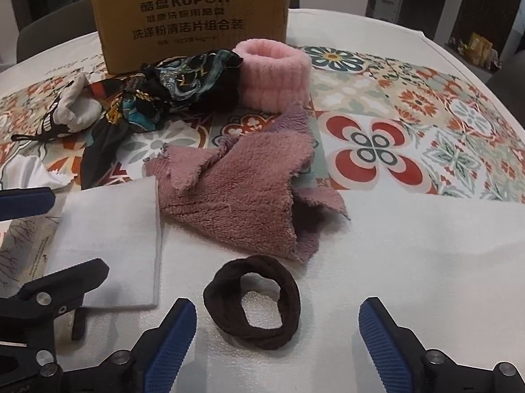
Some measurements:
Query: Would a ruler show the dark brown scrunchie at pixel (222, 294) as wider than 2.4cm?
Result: Yes
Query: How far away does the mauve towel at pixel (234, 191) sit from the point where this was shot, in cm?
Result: 14.6cm
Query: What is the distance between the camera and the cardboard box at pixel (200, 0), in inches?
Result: 8.2in
